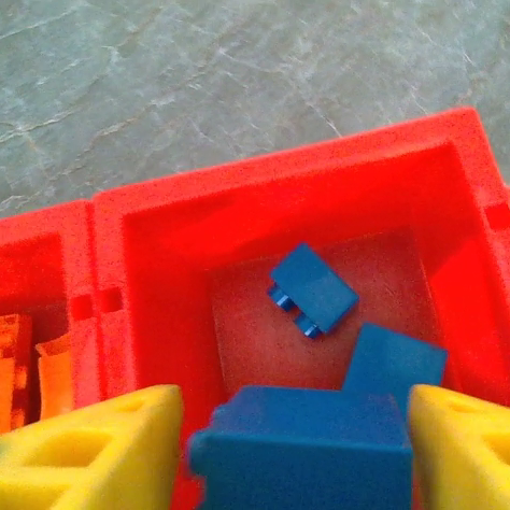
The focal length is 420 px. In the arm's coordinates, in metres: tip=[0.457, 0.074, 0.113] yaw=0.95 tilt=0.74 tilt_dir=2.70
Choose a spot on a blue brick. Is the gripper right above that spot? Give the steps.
Blue brick: at (301, 472)
Going straight down, the gripper lands at: (296, 406)
Offset right in the picture ≈ 0.003 m
Offset up in the picture ≈ -0.010 m
Picture right, in the arm's axes = (cos(yaw), sin(yaw)) = (cos(0.95), sin(0.95)) = (0.582, 0.813)
Picture up, in the arm's axes = (-sin(yaw), cos(yaw)) = (-0.813, 0.582)
Move = offset right × picture right + offset up × picture up = 0.003 × (0.582, 0.813) + (-0.010) × (-0.813, 0.582) = (0.010, -0.003) m
New position = tip + move = (0.457, 0.074) + (0.010, -0.003) = (0.467, 0.071) m
Length of the move = √(0.010² + (-0.003)²) = 0.010 m
Lined up (within 0.02 m)? 0.010 < 0.02, so yes
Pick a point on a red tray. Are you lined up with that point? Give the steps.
Red tray: at (463, 155)
Going straight down, the gripper lands at: (296, 406)
Offset right in the picture ≈ 0.045 m
Offset up in the picture ≈ 0.066 m
Picture right, in the arm's axes = (cos(yaw), sin(yaw)) = (cos(0.95), sin(0.95)) = (0.582, 0.813)
Picture up, in the arm's axes = (-sin(yaw), cos(yaw)) = (-0.813, 0.582)
Move = offset right × picture right + offset up × picture up = 0.045 × (0.582, 0.813) + 0.066 × (-0.813, 0.582) = (-0.027, 0.075) m
New position = tip + move = (0.457, 0.074) + (-0.027, 0.075) = (0.430, 0.149) m
Length of the move = √((-0.027)² + 0.075²) = 0.080 m
Lined up (within 0.02 m)? 0.080 ≥ 0.02, so no
